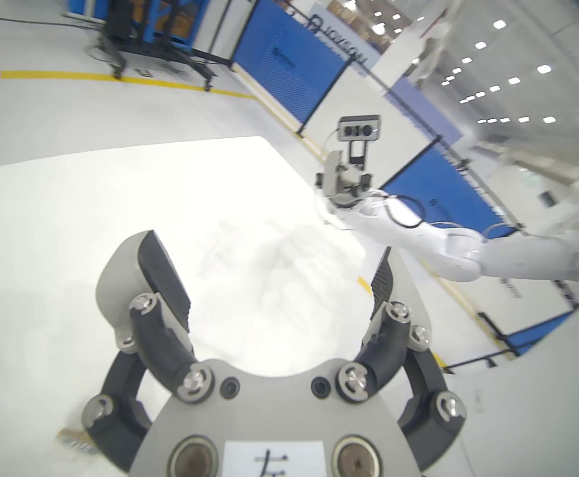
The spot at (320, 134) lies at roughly 318.0 centimetres from the camera.
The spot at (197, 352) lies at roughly 29.8 centimetres from the camera.
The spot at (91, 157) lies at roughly 36.2 centimetres from the camera.
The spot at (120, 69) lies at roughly 152.3 centimetres from the camera.
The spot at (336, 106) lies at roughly 290.6 centimetres from the camera.
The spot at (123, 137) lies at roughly 131.3 centimetres from the camera.
